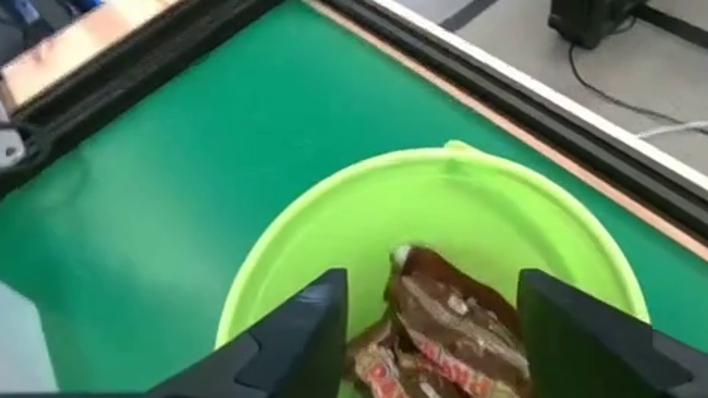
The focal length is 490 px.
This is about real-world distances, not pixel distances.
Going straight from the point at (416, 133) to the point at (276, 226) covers 19 cm.
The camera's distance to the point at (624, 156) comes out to 29 cm.
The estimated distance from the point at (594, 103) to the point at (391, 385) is 138 cm.
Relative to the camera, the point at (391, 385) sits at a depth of 21 cm.
